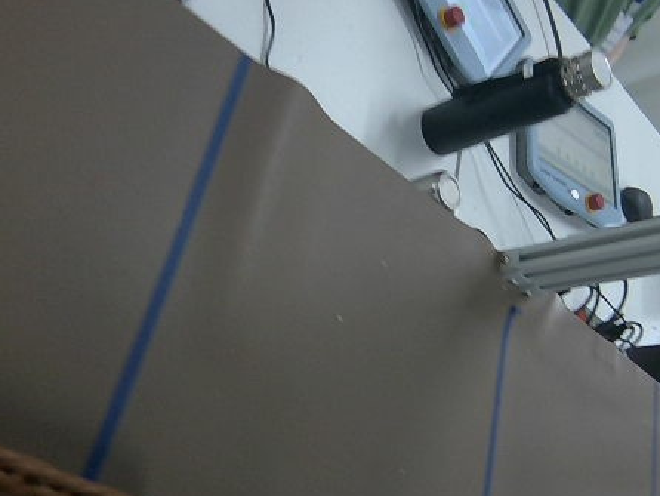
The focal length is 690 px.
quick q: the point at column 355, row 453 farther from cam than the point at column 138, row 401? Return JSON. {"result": true}
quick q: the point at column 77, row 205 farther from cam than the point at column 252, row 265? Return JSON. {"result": false}
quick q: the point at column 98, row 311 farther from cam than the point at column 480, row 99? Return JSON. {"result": false}
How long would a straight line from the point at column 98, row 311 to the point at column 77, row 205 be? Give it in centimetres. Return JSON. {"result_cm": 6.5}
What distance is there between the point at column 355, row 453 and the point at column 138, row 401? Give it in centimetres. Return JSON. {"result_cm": 19.5}
